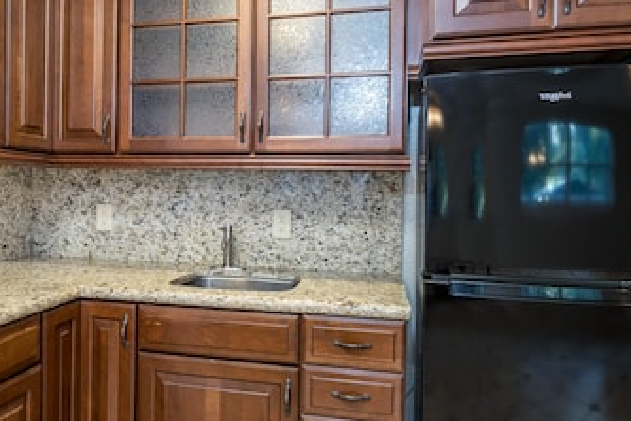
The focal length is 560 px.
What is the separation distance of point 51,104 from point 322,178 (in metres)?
1.21

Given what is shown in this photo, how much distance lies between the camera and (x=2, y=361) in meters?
1.54

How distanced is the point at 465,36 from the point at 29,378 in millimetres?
1713

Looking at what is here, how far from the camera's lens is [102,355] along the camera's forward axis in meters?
1.95

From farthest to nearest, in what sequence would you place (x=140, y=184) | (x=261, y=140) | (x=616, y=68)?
(x=140, y=184), (x=261, y=140), (x=616, y=68)

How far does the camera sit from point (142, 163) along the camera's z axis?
2267 mm

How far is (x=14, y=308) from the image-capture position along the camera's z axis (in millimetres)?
1573

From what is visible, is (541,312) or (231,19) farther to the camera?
(231,19)

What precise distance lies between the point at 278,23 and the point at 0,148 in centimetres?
117

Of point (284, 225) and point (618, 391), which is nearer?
point (618, 391)

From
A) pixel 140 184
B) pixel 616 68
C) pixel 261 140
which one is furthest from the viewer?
pixel 140 184

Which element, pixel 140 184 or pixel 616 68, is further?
pixel 140 184

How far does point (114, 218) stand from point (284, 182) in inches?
33.8

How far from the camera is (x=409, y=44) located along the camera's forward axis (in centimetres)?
213

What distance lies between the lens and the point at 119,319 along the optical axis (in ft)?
6.34

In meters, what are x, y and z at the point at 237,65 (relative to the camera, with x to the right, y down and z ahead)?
(-0.32, -0.58, 2.21)

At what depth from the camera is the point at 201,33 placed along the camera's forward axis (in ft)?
7.35

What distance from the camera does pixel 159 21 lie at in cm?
225

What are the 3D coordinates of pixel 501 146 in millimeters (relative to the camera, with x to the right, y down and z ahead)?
(514, -184, 1697)

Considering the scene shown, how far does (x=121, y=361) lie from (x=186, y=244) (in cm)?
75

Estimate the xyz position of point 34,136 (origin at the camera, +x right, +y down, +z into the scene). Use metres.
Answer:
(-1.16, -0.30, 2.17)

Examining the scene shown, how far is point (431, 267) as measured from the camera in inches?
69.0

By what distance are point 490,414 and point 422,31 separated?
1221mm
